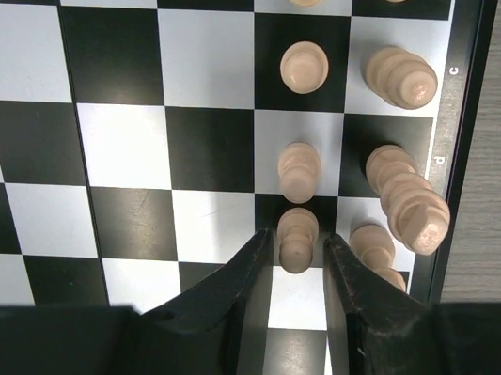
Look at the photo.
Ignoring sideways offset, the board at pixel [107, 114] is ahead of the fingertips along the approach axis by 0.032 meters.
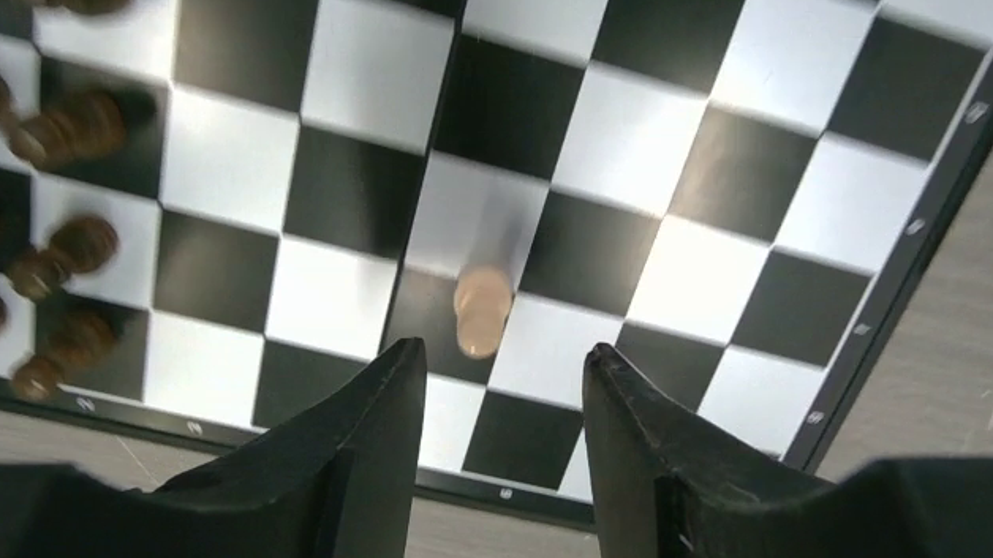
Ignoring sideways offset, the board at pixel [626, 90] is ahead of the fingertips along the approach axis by 0.060 meters.
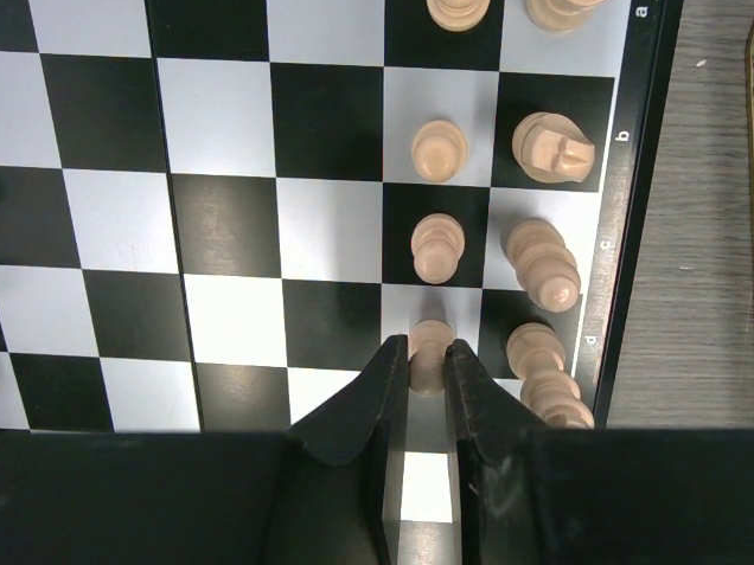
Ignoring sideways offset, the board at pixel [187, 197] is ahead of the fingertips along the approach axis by 0.037 meters.
